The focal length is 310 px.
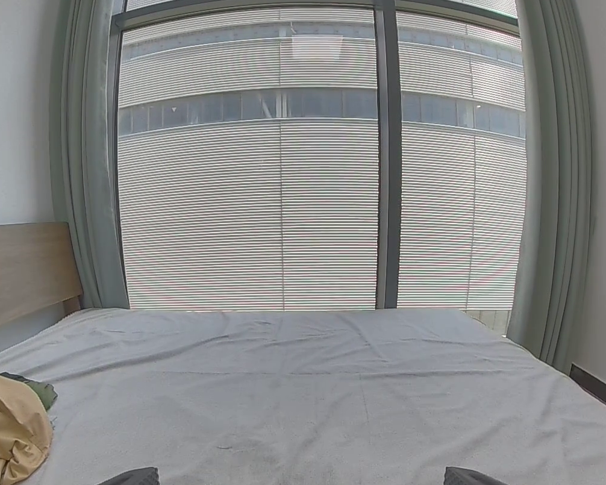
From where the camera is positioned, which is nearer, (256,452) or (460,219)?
(256,452)

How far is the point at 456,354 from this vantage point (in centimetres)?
86.4

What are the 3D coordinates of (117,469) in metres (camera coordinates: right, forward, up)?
(-0.325, 0.389, -0.370)

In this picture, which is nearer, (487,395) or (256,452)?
(256,452)

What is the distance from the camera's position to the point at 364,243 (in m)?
1.595

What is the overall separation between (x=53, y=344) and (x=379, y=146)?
168.3 cm

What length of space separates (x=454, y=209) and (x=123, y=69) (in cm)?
193.6

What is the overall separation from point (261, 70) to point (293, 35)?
26.0 cm

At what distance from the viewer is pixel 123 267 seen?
1527mm

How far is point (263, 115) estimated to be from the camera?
61.99 inches

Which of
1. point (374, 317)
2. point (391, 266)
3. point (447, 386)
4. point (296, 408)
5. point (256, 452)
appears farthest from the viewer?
point (391, 266)

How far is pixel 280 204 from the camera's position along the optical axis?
5.191ft

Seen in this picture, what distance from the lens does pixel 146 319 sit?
51.08 inches

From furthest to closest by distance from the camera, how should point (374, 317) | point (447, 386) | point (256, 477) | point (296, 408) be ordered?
point (374, 317), point (447, 386), point (296, 408), point (256, 477)

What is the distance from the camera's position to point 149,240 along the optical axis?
1573 mm

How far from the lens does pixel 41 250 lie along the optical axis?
1215 millimetres

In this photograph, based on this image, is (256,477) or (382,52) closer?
(256,477)

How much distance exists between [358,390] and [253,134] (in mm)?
1324

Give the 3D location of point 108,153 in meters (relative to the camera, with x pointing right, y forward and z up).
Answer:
(-0.990, 1.469, 0.496)

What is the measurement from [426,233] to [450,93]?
2.382 feet

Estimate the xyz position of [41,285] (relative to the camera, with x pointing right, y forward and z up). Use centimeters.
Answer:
(-120.5, 117.0, -13.5)

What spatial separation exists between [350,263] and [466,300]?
63.0 cm

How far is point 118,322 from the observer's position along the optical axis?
1.238 m
